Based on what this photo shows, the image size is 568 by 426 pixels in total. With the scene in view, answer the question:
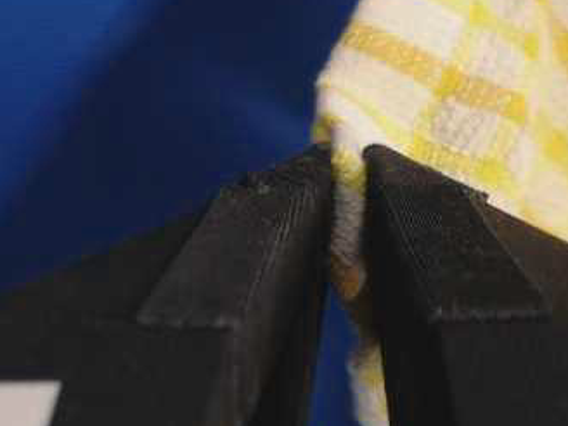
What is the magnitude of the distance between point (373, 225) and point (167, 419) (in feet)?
0.217

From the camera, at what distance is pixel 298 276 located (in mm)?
106

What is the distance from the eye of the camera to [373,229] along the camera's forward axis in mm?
141

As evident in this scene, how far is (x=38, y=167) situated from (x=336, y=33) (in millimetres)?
70

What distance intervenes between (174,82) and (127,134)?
0.015 meters

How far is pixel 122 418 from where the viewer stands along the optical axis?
0.078 metres

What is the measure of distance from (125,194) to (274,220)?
11.5 centimetres

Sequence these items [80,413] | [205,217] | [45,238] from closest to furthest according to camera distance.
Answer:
[80,413], [205,217], [45,238]

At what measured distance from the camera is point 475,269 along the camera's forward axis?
0.107 m

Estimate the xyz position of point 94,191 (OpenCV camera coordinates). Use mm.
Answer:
(-39, -5, 231)

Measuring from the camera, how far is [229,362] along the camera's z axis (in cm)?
8.8

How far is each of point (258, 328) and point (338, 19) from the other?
0.157m

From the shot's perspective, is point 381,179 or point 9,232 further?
point 9,232

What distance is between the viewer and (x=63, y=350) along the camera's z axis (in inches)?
3.52

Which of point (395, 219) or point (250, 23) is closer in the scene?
point (395, 219)

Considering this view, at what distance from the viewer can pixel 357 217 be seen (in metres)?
0.148

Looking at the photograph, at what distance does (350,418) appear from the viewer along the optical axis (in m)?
0.214

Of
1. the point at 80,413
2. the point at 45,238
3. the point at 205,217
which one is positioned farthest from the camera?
the point at 45,238

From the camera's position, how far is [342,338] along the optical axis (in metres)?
0.219

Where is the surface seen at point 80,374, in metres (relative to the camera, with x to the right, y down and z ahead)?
(-0.015, 0.012, 0.086)

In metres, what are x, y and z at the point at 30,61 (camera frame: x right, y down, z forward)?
(-0.055, -0.033, 0.241)

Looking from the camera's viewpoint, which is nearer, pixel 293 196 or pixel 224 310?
pixel 224 310
